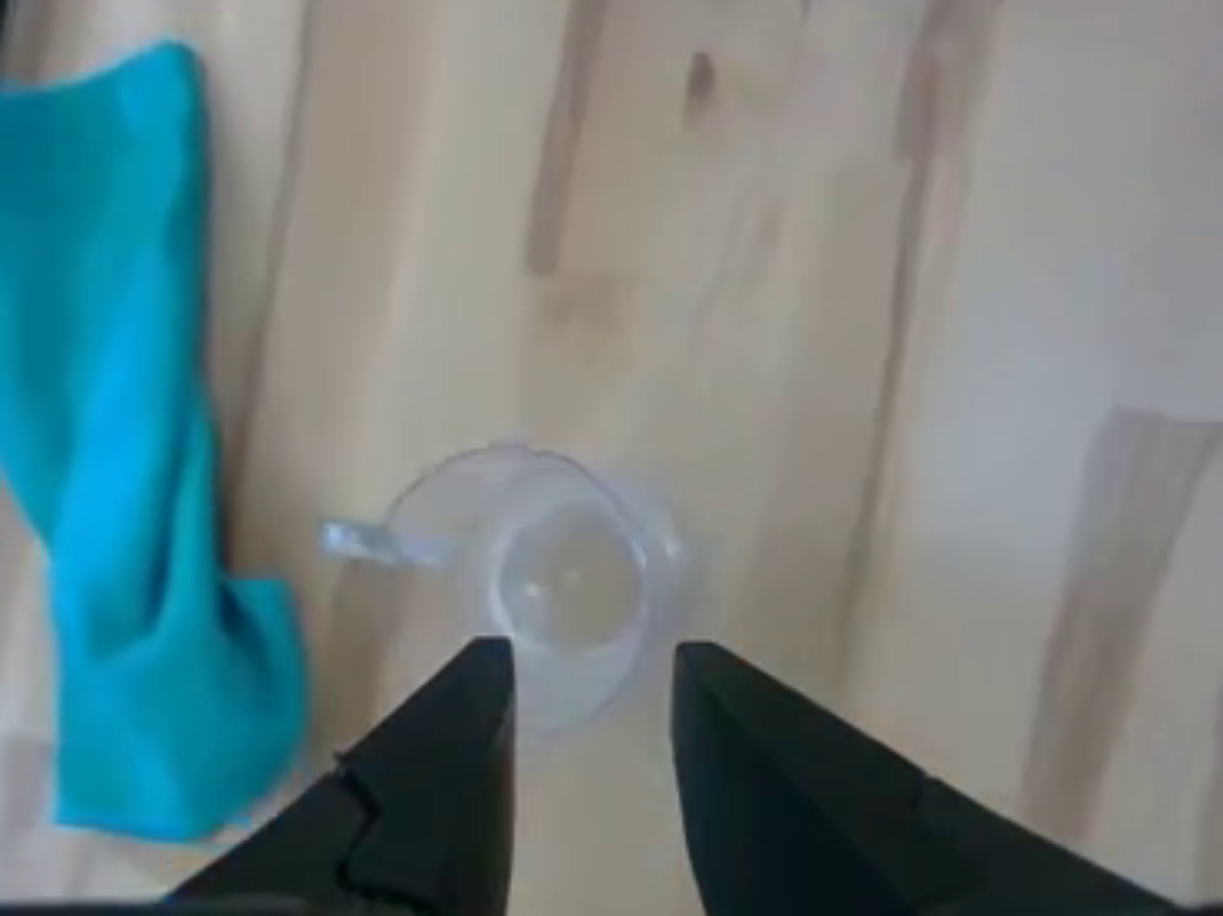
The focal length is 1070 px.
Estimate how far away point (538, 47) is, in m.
0.357
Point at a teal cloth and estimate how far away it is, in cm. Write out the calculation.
Location: (60, 176)
Edge pixels: (44, 89), (177, 839)
Size in pixels = sqrt((177 - 44)**2 + (839 - 89)**2) = 762 px
Real size ~ 27.6 cm
Distance = focal length * real size / size in pixels = 1070 * 27.6 / 762 = 38.8 cm
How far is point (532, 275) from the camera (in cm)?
35.3
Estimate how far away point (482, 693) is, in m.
0.091
